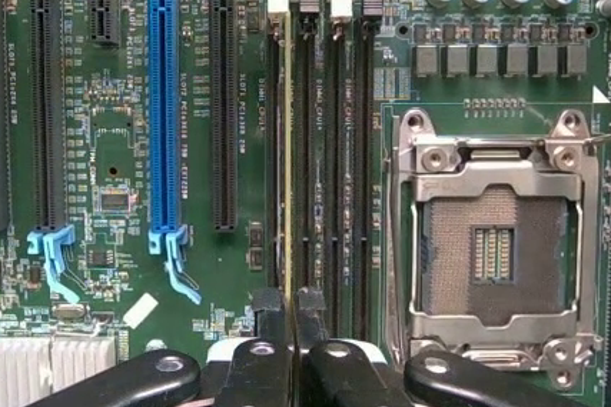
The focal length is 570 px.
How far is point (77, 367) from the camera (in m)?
0.199
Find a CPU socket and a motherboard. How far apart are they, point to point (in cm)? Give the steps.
CPU socket: at (492, 222), depth: about 20.1 cm
Motherboard: at (235, 72), depth: about 19.8 cm
Offset in the image plane: about 10.6 cm
Depth offset = 20.1 - 19.8 = 0.3 cm
Distance = sqrt(offset in the image plane^2 + depth offset^2) = sqrt(10.6^2 + 0.3^2) = 10.6 cm
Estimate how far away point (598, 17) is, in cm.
20.0
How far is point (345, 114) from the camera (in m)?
0.200
